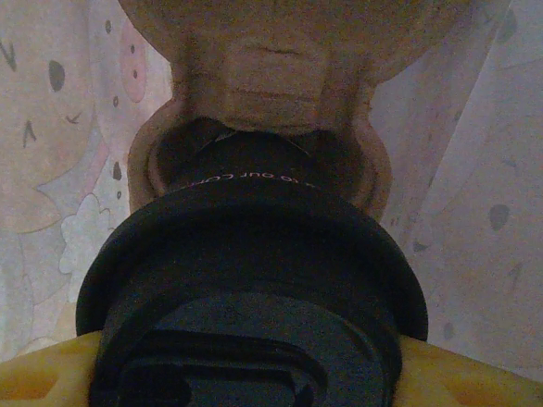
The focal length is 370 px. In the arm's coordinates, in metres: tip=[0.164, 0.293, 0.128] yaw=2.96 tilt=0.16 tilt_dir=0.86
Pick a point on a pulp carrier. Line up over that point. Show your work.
Pulp carrier: at (275, 55)
Going straight down, the gripper lands at: (249, 352)
Error right in the picture ≈ 0.002 m
Error up in the picture ≈ 0.059 m
Picture right, in the arm's axes = (cos(yaw), sin(yaw)) = (cos(2.96), sin(2.96)) = (-0.984, 0.181)
Picture up, in the arm's axes = (-sin(yaw), cos(yaw)) = (-0.181, -0.984)
Move = error right × picture right + error up × picture up = 0.002 × (-0.984, 0.181) + 0.059 × (-0.181, -0.984) = (-0.013, -0.058) m
Target = tip + move = (0.164, 0.293) + (-0.013, -0.058) = (0.151, 0.235) m
Distance to move = √((-0.013)² + (-0.058)²) = 0.059 m
Lined up already (within 0.02 m)? 0.059 ≥ 0.02, so no
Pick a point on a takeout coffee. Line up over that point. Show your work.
Takeout coffee: at (246, 305)
Going straight down, the gripper lands at: (249, 352)
Error right in the picture ≈ 0.000 m
Error up in the picture ≈ 0.032 m
Picture right, in the arm's axes = (cos(yaw), sin(yaw)) = (cos(2.96), sin(2.96)) = (-0.984, 0.181)
Picture up, in the arm's axes = (-sin(yaw), cos(yaw)) = (-0.181, -0.984)
Move = error right × picture right + error up × picture up = 0.000 × (-0.984, 0.181) + 0.032 × (-0.181, -0.984) = (-0.006, -0.031) m
Target = tip + move = (0.164, 0.293) + (-0.006, -0.031) = (0.158, 0.262) m
Distance to move = √((-0.006)² + (-0.031)²) = 0.032 m
Lined up already (within 0.02 m)? 0.032 ≥ 0.02, so no
